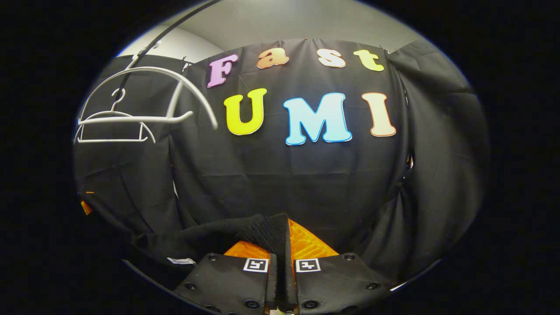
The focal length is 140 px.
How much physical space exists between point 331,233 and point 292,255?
2.513 ft

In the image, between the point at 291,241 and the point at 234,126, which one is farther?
the point at 234,126

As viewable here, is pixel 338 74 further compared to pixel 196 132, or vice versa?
pixel 196 132

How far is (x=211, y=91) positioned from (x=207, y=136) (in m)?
0.402

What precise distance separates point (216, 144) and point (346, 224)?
0.917 meters

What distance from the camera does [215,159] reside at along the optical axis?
75.9 centimetres

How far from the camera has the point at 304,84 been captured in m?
0.682

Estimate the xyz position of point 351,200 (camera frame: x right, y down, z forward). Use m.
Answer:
(0.358, 0.233, 0.630)

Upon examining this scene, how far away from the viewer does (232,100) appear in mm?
776

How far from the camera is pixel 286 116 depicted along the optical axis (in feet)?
2.317

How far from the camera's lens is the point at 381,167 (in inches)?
22.80

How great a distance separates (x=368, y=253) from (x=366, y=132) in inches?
34.96

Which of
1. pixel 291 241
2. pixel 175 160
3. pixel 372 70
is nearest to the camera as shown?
pixel 291 241

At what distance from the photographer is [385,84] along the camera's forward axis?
53.5cm

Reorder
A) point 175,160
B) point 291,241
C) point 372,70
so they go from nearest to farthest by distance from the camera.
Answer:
point 291,241
point 372,70
point 175,160

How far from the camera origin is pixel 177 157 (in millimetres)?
768

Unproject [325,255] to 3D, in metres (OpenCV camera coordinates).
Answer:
(0.028, 0.069, 0.067)

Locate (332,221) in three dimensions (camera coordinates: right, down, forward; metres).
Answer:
(0.272, 0.368, 0.651)

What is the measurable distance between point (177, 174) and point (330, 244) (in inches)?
43.85

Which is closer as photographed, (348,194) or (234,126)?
(348,194)

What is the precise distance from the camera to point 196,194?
75.3 centimetres

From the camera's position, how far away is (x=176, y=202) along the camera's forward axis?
0.732 meters

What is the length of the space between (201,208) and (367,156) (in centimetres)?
102.0
